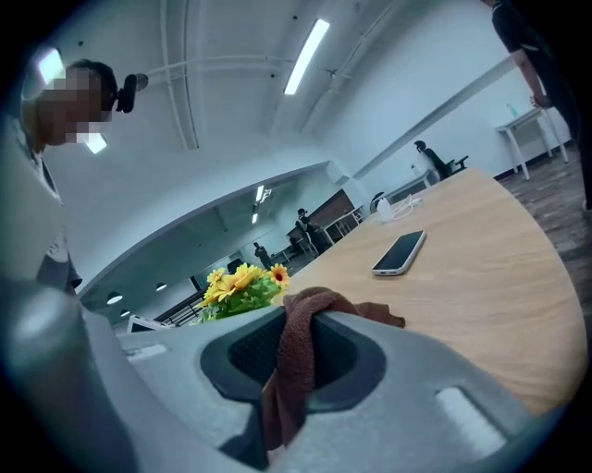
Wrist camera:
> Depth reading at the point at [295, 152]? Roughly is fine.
I'd say 2.8 m.
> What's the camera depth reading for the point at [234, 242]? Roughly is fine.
The point at [234, 242] sits about 5.1 m away.
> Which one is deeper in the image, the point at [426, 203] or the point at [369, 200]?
The point at [369, 200], I'd say.
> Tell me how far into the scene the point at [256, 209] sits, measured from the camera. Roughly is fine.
Estimated at 5.3 m.
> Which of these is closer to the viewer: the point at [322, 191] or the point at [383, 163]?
Should be the point at [383, 163].
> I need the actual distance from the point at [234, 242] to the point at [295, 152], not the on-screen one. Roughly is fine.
About 3.9 m, straight-line.
